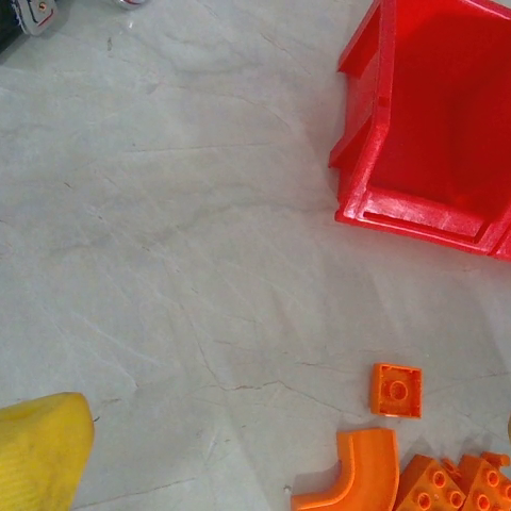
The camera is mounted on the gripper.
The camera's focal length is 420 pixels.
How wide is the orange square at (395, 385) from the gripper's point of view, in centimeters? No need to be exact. about 3 cm
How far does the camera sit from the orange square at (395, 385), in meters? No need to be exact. about 0.27 m
